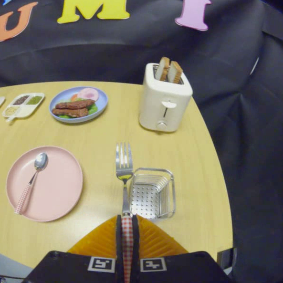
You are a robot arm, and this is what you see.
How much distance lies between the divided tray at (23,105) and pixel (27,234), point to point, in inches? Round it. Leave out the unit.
20

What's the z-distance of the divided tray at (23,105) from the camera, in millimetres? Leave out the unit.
439

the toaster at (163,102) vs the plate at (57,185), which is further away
toaster

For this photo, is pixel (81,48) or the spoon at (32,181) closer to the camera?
spoon at (32,181)

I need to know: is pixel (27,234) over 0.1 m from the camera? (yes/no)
Yes.

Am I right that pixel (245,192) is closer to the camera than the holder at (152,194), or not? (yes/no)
No.

